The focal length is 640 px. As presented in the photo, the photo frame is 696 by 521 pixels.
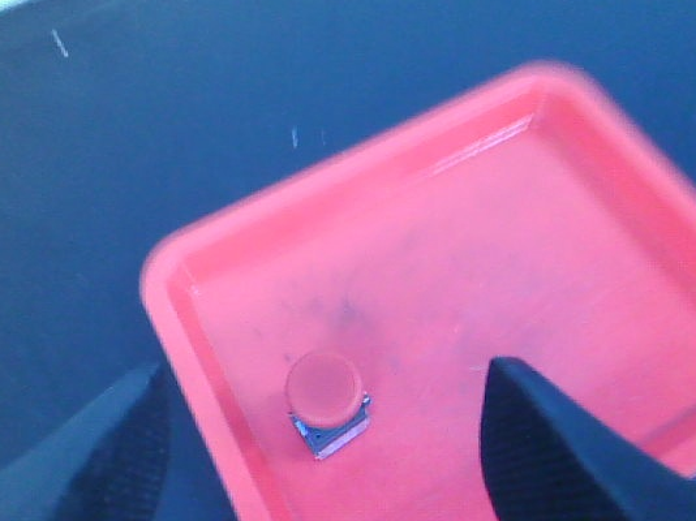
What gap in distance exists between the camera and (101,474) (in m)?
0.09

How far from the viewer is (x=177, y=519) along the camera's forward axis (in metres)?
0.36

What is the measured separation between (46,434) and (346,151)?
0.897 ft

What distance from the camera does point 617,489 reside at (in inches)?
3.04

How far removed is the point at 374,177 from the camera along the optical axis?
0.44 m

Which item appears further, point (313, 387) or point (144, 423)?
point (313, 387)

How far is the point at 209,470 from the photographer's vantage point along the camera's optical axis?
372 mm

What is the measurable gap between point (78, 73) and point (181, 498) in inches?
13.71

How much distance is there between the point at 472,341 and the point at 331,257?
10.7cm

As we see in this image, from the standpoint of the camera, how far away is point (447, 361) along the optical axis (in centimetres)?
39.7

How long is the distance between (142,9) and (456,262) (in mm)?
353

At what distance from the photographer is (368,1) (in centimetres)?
54.9

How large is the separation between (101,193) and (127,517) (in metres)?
0.41

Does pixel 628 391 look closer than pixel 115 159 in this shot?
Yes

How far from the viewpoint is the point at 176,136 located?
0.49 m

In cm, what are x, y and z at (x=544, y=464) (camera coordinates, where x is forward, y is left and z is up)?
(9.2, -2.7, -2.8)

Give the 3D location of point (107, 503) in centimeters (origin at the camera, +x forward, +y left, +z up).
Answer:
(8.8, 3.3, -3.3)

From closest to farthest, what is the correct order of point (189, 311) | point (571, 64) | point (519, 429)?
point (519, 429), point (189, 311), point (571, 64)

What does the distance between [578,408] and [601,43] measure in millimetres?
497

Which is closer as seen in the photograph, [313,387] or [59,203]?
[313,387]

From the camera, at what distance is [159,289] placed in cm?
39.2

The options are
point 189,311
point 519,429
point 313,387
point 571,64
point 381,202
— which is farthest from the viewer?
point 571,64

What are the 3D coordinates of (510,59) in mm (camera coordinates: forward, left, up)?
(515, -129, 161)
